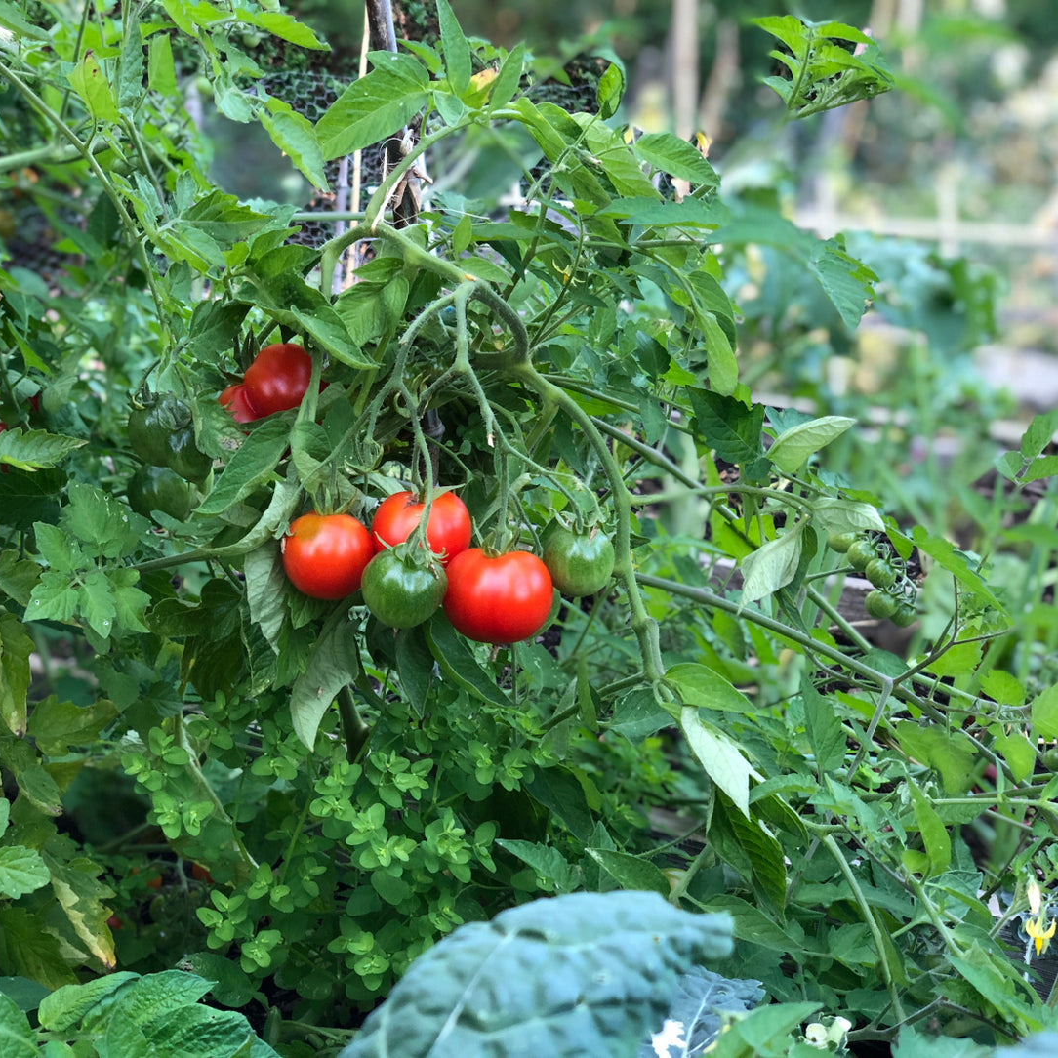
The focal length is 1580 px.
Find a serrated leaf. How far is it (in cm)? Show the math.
Position in the image: (324, 676)
Edges: (299, 740), (345, 611)
Size in the image = √((345 - 299)² + (740 - 611)²) = 137 px
Actual size ≈ 8.2 cm
Distance = focal length × actual size / size in the image = 1580 × 8.2 / 137 = 94.6 cm
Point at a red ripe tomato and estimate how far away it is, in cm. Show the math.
Position in the image: (498, 595)
Edges: (444, 594), (551, 597)
Size in the image = √((551 - 444)² + (597 - 594)²) = 107 px
Actual size ≈ 6.0 cm
Distance = focal length × actual size / size in the image = 1580 × 6.0 / 107 = 88.6 cm
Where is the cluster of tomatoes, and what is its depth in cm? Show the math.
Position in the image: (440, 567)
Edges: (282, 550), (604, 585)
Size in the image = √((604 - 282)² + (585 - 550)²) = 324 px
Actual size ≈ 18.2 cm
Distance = focal length × actual size / size in the image = 1580 × 18.2 / 324 = 88.8 cm
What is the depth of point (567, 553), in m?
0.91
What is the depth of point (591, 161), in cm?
93.1
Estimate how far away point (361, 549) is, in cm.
89.9
